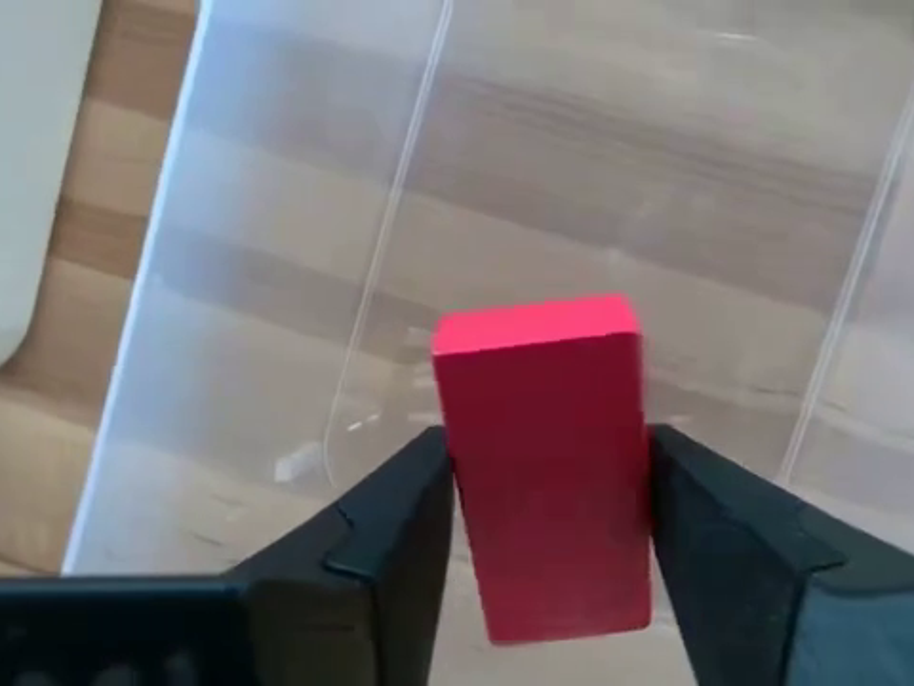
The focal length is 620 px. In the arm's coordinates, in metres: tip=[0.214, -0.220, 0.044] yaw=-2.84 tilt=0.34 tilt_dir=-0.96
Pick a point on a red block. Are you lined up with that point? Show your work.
Red block: pixel (545, 458)
Where the gripper would land: (555, 450)
Gap right in the image ~ 0.000 m
Gap up in the image ~ 0.003 m
Image right, in the arm's axes = (cos(yaw), sin(yaw)) = (cos(-2.84), sin(-2.84)) = (-0.955, -0.297)
Image up, in the arm's axes = (-sin(yaw), cos(yaw)) = (0.297, -0.955)
Move = gap right * image right + gap up * image up = 0.000 * (-0.955, -0.297) + 0.003 * (0.297, -0.955) = (0.001, -0.003) m
New position = tip + move = (0.214, -0.220) + (0.001, -0.003) = (0.215, -0.223) m
Length of the move = sqrt(0.001**2 + (-0.003)**2) = 0.003 m
Lined up (within 0.02 m)? 0.003 < 0.02, so yes
